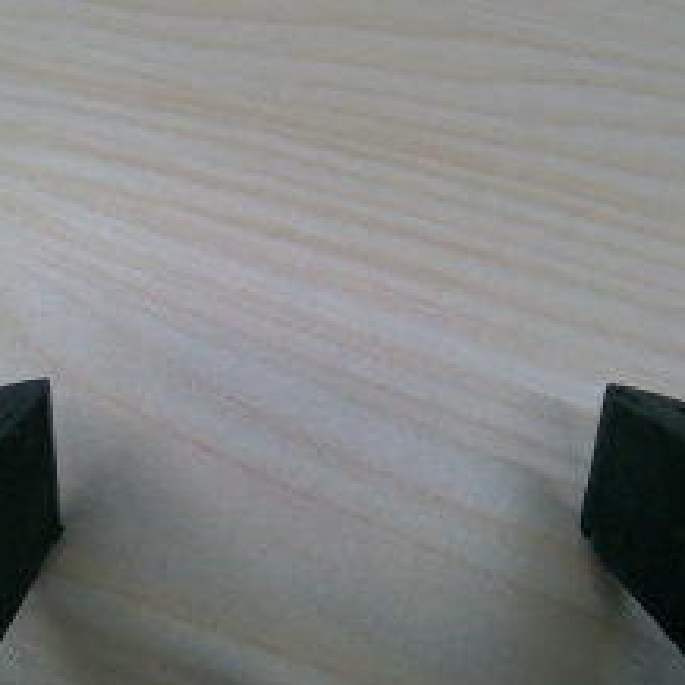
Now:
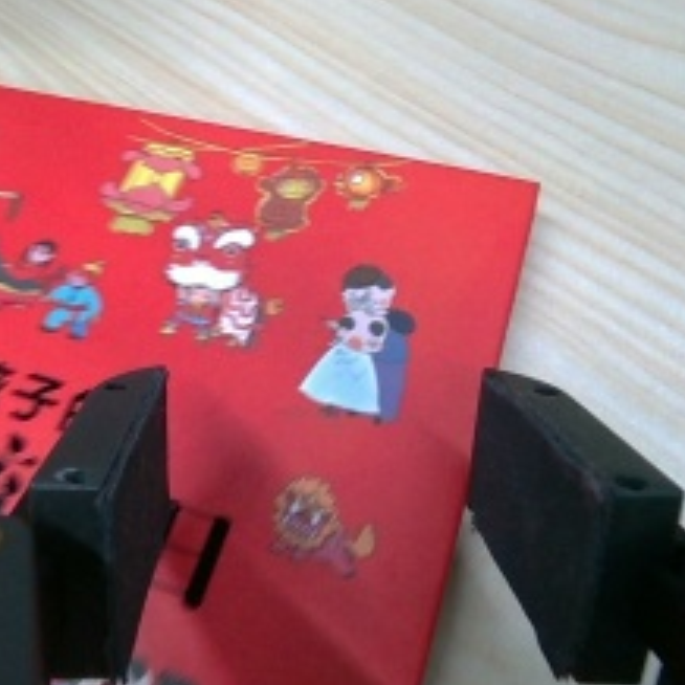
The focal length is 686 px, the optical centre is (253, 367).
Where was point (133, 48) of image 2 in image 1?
out of view
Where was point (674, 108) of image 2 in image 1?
out of view
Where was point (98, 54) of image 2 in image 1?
out of view
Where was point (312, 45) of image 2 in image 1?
out of view
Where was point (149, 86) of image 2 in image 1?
out of view
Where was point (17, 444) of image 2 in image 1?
out of view
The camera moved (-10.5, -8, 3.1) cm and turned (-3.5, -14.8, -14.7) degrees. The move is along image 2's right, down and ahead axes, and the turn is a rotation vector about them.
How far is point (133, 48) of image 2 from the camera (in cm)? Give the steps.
Match in image 1: out of view, so can't triangulate
Estimated depth ≈ 18.3 cm
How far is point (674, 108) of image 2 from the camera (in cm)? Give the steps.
Match in image 1: out of view, so can't triangulate
Estimated depth ≈ 15.4 cm
